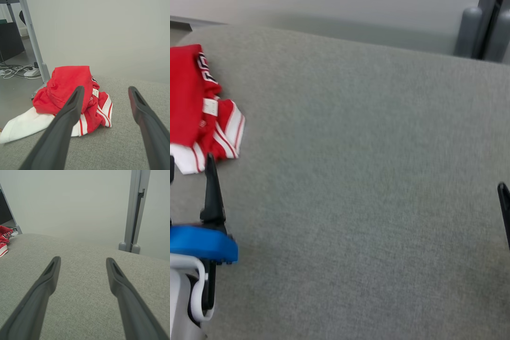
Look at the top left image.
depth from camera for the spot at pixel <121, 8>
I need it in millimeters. Around 515 mm.
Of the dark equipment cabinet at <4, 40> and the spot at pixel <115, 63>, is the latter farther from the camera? No.
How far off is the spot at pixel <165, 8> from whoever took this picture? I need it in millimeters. Around 424 mm.
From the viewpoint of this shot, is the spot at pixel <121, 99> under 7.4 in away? No.
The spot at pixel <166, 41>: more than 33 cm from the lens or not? Yes.
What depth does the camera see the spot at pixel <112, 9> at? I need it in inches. Around 21.0 in.
